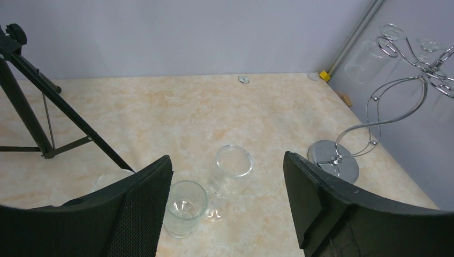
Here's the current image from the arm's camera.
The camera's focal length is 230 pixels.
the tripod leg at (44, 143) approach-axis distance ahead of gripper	6.5 inches
